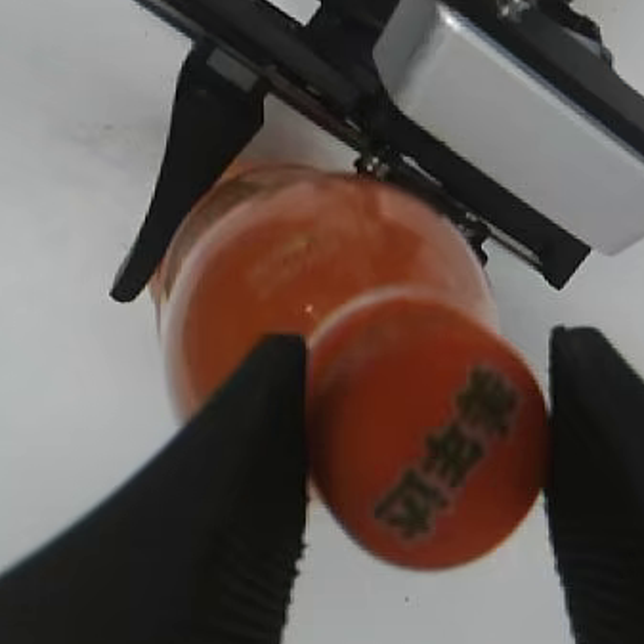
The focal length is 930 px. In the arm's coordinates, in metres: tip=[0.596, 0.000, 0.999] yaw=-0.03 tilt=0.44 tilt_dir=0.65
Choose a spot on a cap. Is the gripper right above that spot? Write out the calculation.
Cap: at (434, 455)
Where the gripper would land: (430, 407)
Error right in the image ≈ -0.004 m
Error up in the image ≈ -0.002 m
Image right, in the arm's axes = (cos(yaw), sin(yaw)) = (cos(-0.03), sin(-0.03)) = (1.000, -0.030)
Image up, in the arm's axes = (-sin(yaw), cos(yaw)) = (0.030, 1.000)
Move = error right × image right + error up × image up = -0.004 × (1.000, -0.030) + (-0.002) × (0.030, 1.000) = (-0.004, -0.002) m
Target = tip + move = (0.596, 0.000) + (-0.004, -0.002) = (0.592, -0.002) m
Distance to move = √((-0.004)² + (-0.002)²) = 0.004 m
Lined up (within 0.02 m)? 0.004 < 0.02, so yes
